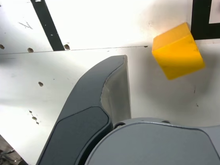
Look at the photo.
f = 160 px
(1) Across, is the yellow cube seen at (178, 51) bigger than 7.4 cm? True or false?
Solution: false
(2) Give me the depth of the yellow cube seen at (178, 51). A rough figure will do.
Solution: 15 cm
